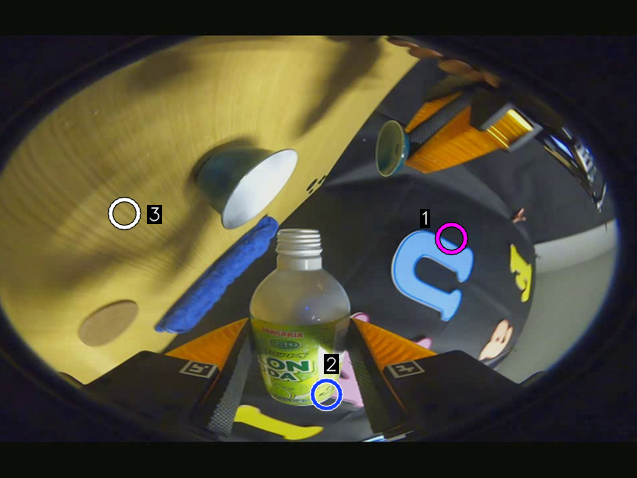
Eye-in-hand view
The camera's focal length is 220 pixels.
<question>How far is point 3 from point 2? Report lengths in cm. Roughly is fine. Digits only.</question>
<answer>21</answer>
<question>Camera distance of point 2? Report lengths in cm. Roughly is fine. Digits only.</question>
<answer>12</answer>
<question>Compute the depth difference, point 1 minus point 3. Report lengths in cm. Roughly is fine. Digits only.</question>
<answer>53</answer>
